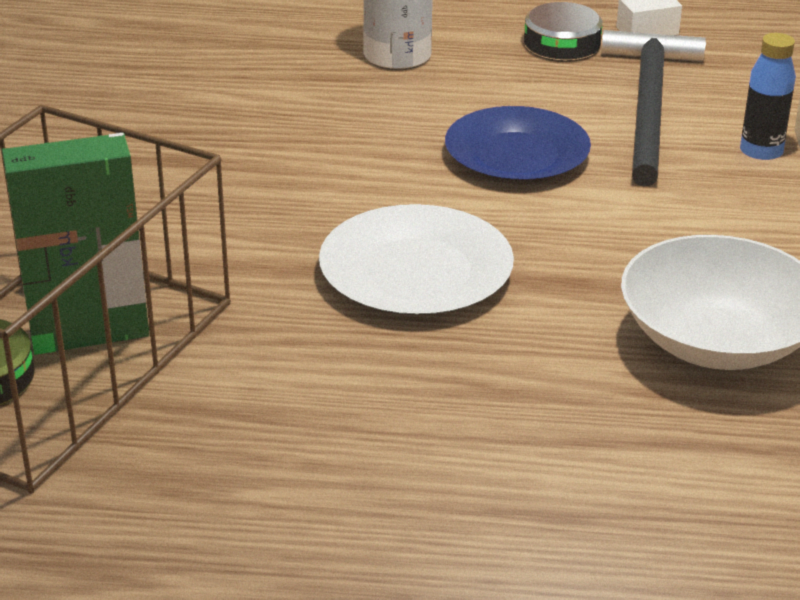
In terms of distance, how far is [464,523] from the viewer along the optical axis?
1.170 m

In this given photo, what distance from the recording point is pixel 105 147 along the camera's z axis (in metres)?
1.258

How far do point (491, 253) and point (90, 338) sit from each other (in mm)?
359

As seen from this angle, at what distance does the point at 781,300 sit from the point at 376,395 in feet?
1.173

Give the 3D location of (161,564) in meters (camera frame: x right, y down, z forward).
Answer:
(-0.167, 0.186, 1.134)

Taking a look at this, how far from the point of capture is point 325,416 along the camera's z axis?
1.267 meters

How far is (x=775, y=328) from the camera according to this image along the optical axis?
1.353 m

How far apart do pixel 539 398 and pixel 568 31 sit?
23.24 inches

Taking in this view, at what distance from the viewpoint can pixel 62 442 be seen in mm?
1240

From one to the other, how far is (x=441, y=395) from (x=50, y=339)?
324 mm

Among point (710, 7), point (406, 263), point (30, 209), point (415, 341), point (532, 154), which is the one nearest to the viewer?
point (30, 209)

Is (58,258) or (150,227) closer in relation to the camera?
(58,258)

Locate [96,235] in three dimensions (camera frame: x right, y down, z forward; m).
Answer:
(-0.240, -0.051, 1.280)

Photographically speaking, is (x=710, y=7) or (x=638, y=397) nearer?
(x=638, y=397)

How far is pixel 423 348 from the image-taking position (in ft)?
4.395

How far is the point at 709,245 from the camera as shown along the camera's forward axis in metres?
1.392

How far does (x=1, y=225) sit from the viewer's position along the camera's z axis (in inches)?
58.57
